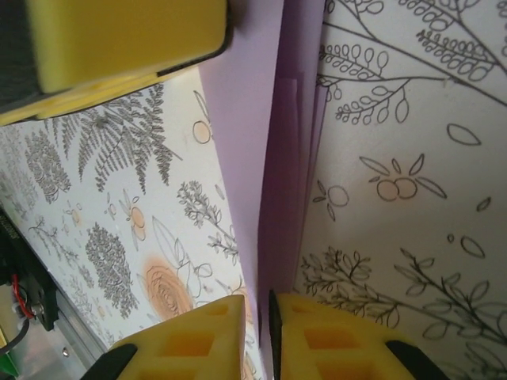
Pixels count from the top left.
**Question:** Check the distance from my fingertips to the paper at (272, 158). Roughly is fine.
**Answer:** About 0.04 metres.

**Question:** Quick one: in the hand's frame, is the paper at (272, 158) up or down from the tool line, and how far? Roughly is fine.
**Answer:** 0.04 metres up.

